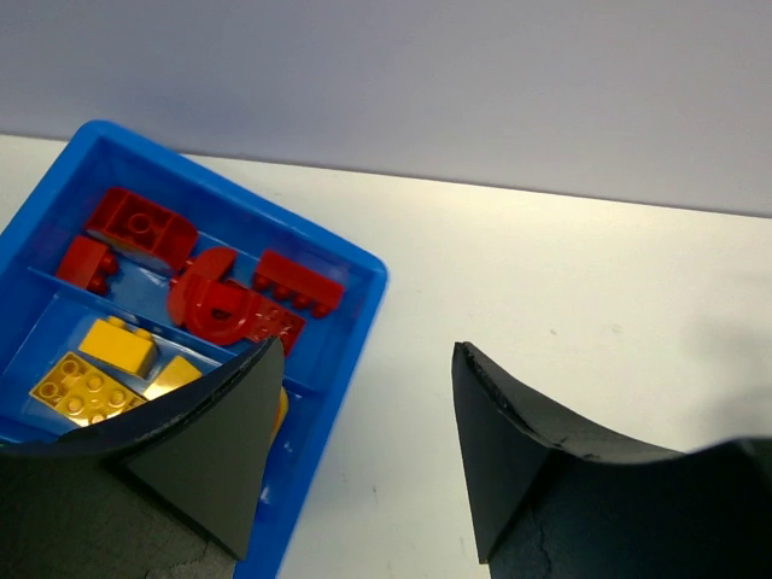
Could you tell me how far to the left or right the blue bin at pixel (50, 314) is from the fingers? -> Close to 21.1 cm to the left.
